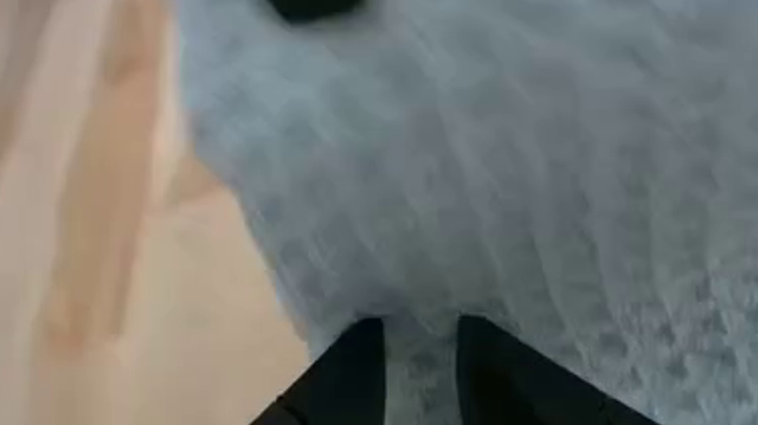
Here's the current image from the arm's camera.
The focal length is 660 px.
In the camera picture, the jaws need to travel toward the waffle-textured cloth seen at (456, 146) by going up.
